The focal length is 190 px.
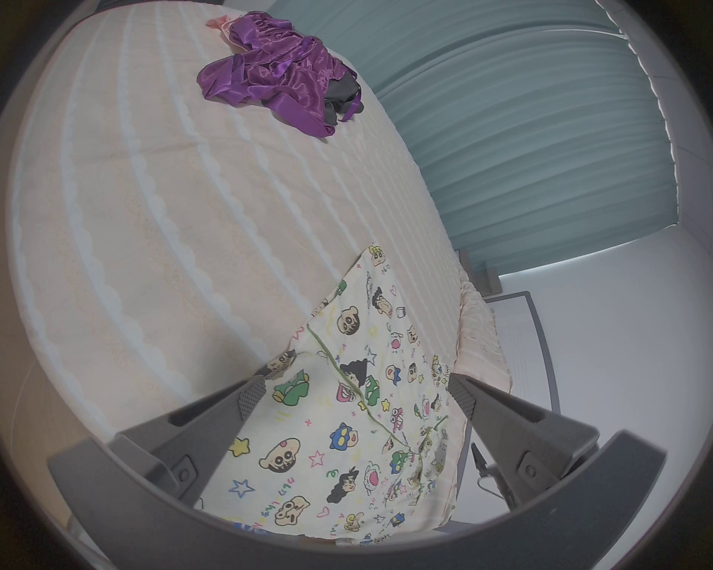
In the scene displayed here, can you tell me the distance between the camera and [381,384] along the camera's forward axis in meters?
0.30

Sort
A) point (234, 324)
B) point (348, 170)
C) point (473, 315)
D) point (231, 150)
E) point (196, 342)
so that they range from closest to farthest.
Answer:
point (196, 342) → point (234, 324) → point (231, 150) → point (348, 170) → point (473, 315)

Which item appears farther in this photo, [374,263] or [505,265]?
[505,265]

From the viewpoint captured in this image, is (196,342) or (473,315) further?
(473,315)

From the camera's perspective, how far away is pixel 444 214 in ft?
4.54

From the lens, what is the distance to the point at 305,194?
0.27 meters

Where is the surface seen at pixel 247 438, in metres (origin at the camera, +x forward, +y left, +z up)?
(0.136, 0.101, -0.144)

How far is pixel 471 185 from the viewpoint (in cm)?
116.8

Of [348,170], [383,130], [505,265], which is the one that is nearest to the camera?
[348,170]

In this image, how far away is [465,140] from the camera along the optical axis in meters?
1.00

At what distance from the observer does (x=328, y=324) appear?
0.24 m

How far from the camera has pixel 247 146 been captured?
0.670 ft

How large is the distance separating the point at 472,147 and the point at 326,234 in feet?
4.61

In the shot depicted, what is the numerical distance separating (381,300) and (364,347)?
0.356 ft

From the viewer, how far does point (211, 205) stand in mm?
164

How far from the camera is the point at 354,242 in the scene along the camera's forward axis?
1.117 ft

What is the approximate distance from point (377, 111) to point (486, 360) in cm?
128.6

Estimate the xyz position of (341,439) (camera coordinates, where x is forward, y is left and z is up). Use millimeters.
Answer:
(215, 17, -208)

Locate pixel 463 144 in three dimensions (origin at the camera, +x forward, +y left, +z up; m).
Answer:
(1.022, -0.740, 0.956)

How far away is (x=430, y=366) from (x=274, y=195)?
1.763 ft

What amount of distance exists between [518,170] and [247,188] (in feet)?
5.28

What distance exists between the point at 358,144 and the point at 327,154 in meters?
0.19

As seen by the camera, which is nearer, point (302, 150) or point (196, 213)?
point (196, 213)
